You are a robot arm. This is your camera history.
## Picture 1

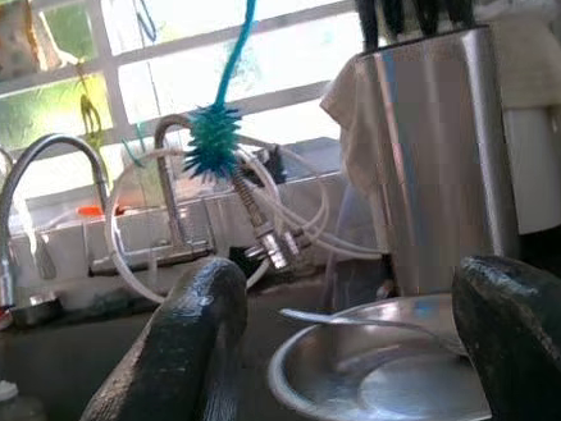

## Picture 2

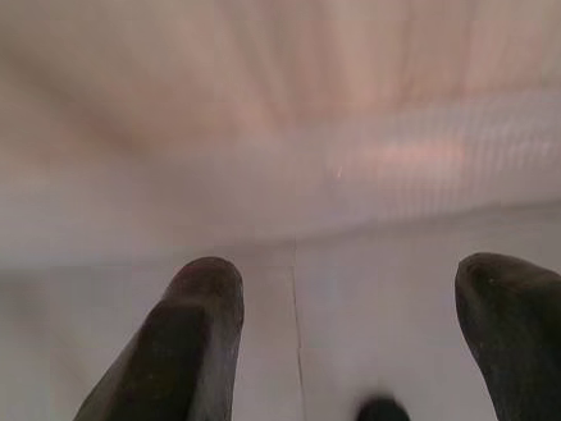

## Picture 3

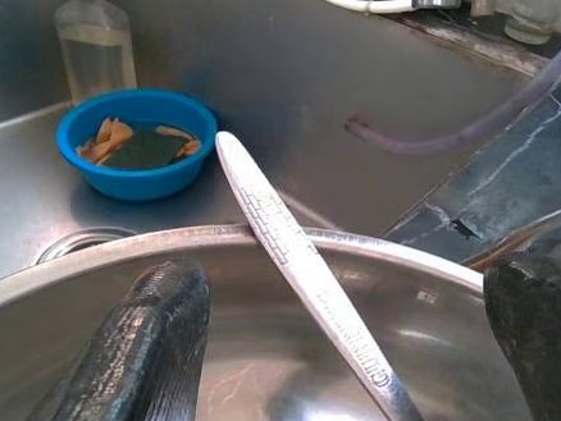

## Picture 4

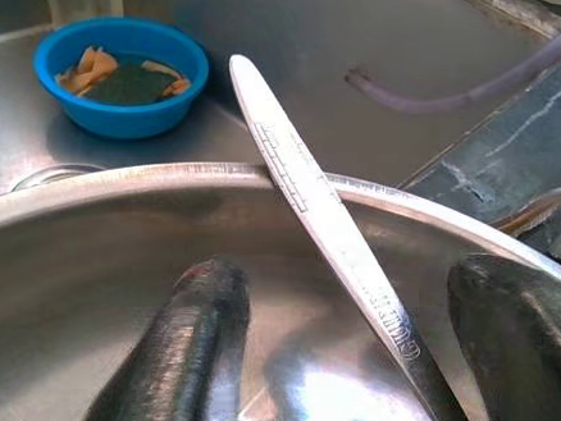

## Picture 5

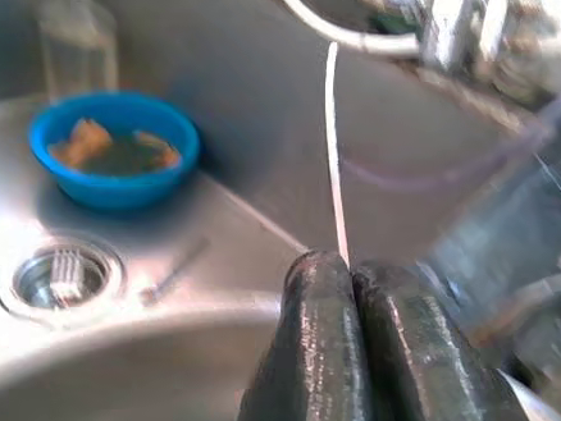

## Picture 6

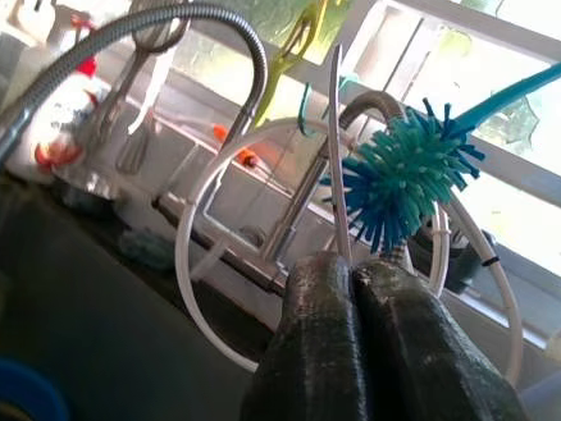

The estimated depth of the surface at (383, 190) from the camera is twenty-eight centimetres.
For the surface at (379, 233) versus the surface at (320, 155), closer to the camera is the surface at (379, 233).
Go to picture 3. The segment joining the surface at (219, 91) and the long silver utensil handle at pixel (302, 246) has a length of forty-seven centimetres.
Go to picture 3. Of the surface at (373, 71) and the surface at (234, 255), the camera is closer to the surface at (234, 255).
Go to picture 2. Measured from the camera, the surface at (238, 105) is thirty-eight centimetres away.
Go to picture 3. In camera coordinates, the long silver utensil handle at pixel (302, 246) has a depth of thirteen centimetres.
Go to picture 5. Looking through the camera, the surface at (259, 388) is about seven centimetres away.
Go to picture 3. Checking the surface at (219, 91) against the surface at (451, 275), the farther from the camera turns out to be the surface at (219, 91).
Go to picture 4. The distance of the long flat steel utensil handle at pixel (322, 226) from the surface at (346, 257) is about one centimetre.
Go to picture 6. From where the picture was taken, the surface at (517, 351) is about thirty-one centimetres away.
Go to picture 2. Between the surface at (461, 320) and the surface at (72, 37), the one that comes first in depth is the surface at (461, 320).
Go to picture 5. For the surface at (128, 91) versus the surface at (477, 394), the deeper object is the surface at (128, 91).
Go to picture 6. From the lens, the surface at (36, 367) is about fifty-seven centimetres away.
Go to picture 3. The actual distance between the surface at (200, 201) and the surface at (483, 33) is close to thirty-three centimetres.
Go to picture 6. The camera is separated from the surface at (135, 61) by sixty-one centimetres.
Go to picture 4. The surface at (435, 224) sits twelve centimetres from the camera.
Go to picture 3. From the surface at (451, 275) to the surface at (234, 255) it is six centimetres.
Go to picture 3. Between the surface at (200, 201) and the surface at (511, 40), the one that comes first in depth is the surface at (511, 40).
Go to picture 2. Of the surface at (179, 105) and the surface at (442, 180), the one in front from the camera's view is the surface at (179, 105).
